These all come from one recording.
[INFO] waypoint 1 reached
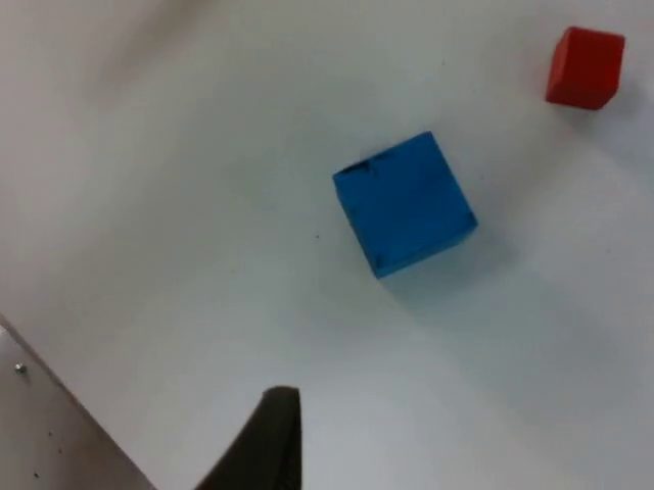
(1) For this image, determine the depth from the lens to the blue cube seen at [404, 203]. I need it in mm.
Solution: 276
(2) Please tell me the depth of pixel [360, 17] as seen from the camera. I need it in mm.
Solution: 343
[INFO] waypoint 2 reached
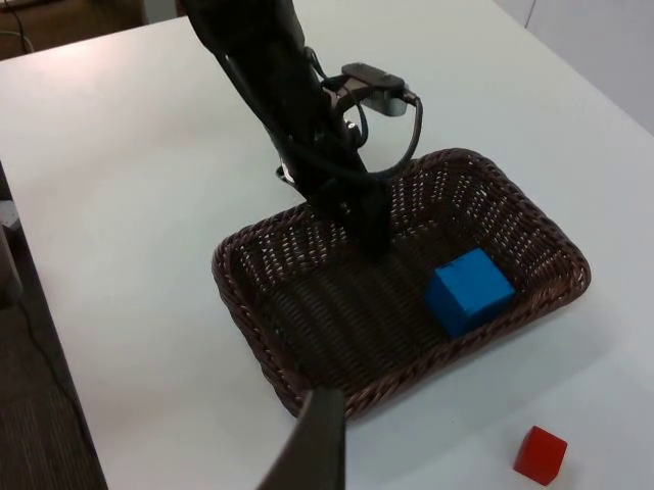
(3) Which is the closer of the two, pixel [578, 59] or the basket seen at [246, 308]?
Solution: basket seen at [246, 308]
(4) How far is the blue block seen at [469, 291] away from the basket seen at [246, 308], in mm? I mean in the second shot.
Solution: 185
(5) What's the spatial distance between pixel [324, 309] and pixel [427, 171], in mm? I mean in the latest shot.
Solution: 171
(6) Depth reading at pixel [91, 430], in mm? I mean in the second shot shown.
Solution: 499
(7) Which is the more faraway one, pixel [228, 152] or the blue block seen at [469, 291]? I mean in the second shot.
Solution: pixel [228, 152]
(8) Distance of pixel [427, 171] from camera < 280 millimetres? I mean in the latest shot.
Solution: no
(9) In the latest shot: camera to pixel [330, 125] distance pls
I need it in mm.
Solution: 474
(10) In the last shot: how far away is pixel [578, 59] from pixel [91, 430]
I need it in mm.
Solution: 713
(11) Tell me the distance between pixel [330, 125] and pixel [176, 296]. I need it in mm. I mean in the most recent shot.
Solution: 222
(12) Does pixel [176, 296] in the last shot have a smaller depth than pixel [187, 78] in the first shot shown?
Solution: no
